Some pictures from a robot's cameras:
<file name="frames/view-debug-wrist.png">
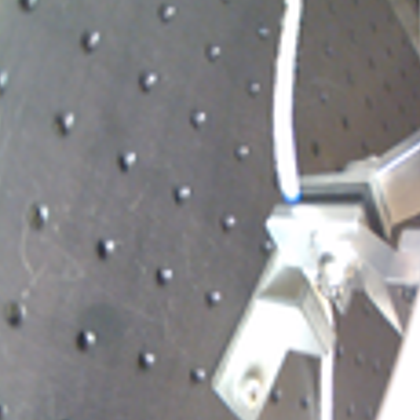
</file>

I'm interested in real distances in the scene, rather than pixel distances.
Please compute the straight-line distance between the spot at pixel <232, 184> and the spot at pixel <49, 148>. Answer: 79 mm
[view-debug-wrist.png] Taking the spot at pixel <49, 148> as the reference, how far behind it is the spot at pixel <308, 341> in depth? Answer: 43 mm
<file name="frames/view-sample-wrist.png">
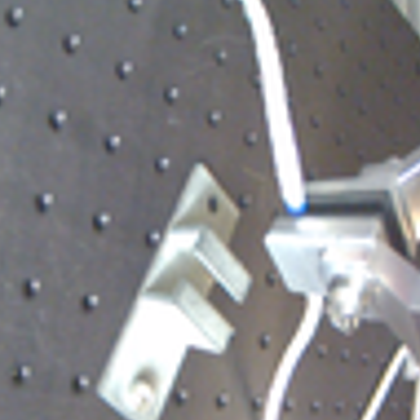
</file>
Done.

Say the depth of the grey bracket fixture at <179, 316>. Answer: 180 mm
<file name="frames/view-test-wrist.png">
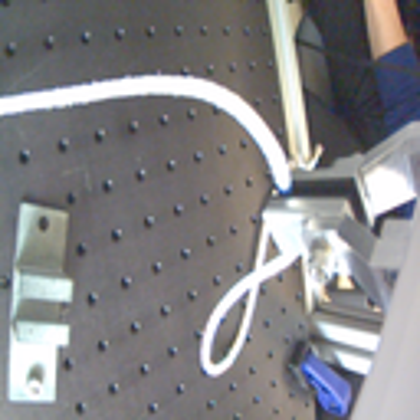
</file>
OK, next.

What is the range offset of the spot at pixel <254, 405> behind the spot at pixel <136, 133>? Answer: 76 mm
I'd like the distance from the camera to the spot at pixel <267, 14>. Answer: 330 mm
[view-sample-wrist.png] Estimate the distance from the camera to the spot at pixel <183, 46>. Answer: 218 mm
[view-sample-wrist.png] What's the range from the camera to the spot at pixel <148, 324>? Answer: 194 mm
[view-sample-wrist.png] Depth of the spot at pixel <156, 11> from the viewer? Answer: 209 mm
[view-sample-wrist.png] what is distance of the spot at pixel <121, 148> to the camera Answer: 194 mm
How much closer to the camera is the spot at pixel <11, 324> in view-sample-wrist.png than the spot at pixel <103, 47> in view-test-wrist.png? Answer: 60 mm
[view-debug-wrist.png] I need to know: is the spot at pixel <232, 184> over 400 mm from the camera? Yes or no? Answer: no
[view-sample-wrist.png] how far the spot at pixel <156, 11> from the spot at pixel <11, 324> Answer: 122 mm
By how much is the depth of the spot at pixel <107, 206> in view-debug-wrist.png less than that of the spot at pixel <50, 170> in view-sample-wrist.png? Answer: 42 mm
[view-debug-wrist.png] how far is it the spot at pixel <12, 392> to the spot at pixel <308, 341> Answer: 119 mm
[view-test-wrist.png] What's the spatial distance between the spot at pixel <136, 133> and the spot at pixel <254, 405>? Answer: 217 mm
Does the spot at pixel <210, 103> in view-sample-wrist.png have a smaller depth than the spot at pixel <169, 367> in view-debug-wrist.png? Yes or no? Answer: no
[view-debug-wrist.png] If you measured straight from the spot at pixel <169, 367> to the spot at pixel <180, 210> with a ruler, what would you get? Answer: 46 mm
